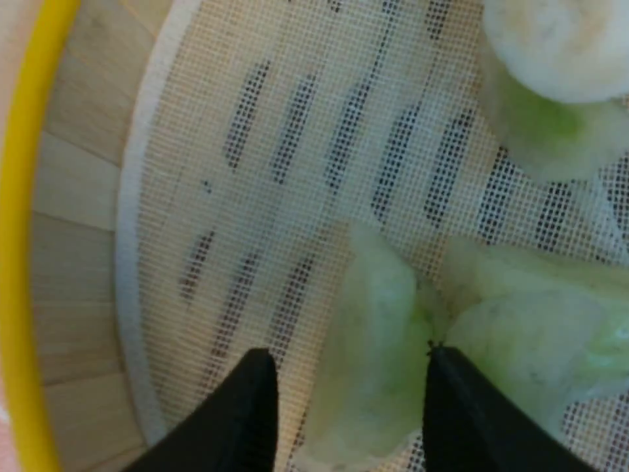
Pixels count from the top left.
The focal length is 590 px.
how far away is pixel (381,114) from the camera in this shot
Use inches. Answer in JSON.
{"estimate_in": 5.8}
Which one is more distant from the lens: pixel (184,149) or pixel (445,343)? Answer in JSON.
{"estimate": "pixel (184,149)"}
How far off is pixel (391,73) from whoever took this picture in inches? Answer in JSON.
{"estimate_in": 5.8}
